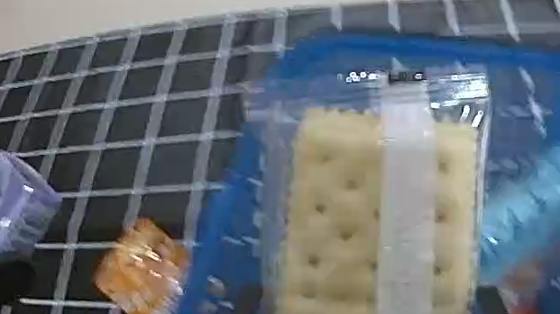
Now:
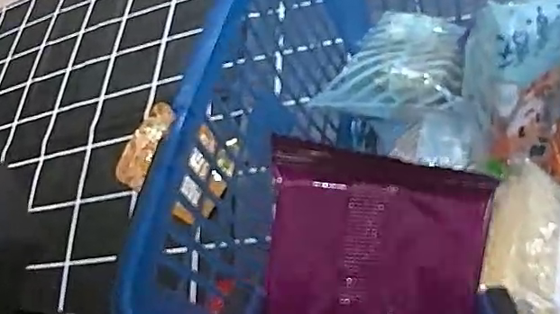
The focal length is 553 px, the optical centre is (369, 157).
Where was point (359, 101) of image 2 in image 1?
hidden
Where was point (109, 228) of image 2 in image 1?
out of view
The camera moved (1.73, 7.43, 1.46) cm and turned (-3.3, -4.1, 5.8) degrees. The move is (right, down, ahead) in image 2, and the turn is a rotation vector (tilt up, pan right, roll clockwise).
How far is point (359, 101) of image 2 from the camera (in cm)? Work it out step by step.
Same point in image 1: hidden, so can't triangulate
Depth ≈ 28.6 cm
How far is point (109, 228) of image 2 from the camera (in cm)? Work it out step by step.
Same point in image 1: out of view, so can't triangulate
Depth ≈ 33.4 cm
